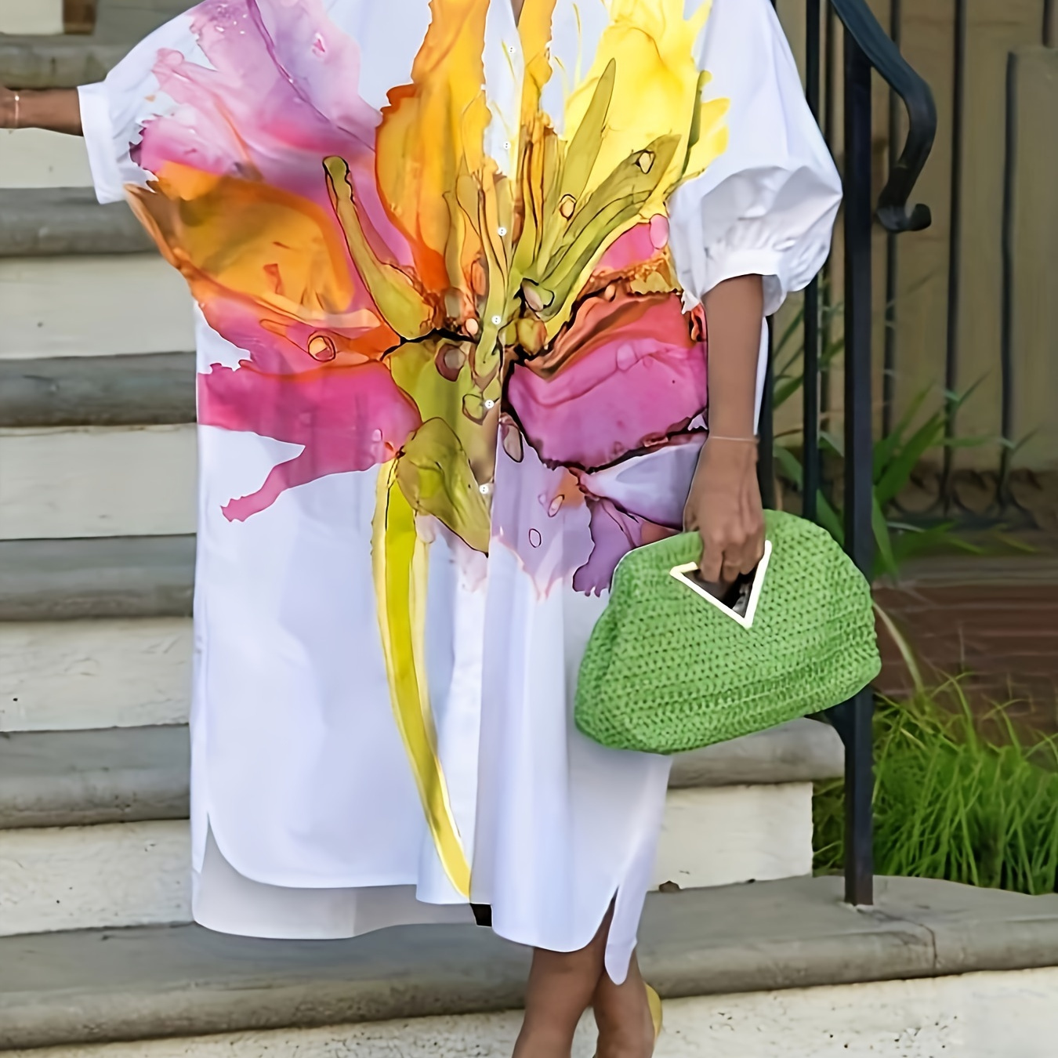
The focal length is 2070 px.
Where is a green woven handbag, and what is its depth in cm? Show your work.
Pixel: (722, 649)
Endpoints: (577, 693), (869, 596)
Span in pixels = sqrt((869 - 577)**2 + (693 - 596)**2) = 308 px
Physical span ~ 29.7 cm
Depth = focal length * physical span / span in pixels = 2070 * 29.7 / 308 = 199.6 cm
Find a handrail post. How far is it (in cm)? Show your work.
Pixel: (858, 461)
Endpoints: (852, 36), (858, 900)
Span in pixels = sqrt((858 - 852)**2 + (900 - 36)**2) = 864 px
Physical span ~ 101.1 cm
Depth = focal length * physical span / span in pixels = 2070 * 101.1 / 864 = 242.2 cm
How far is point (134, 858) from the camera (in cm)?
241.9
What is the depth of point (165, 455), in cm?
280.1
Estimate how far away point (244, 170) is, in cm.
207.9
